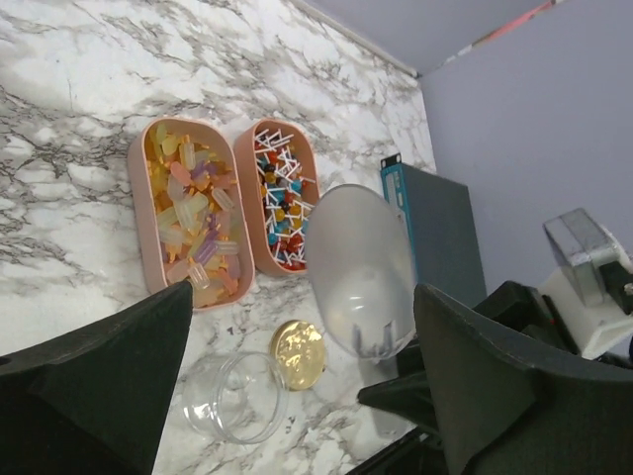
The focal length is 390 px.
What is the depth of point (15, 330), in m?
0.291
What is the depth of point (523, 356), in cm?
7.8
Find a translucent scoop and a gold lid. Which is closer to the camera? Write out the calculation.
Translucent scoop: at (359, 259), depth ≈ 24.0 cm
Gold lid: at (298, 346), depth ≈ 47.7 cm
Comparison: 24.0 < 47.7
Closer to the camera: translucent scoop
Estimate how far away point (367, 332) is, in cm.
25.0
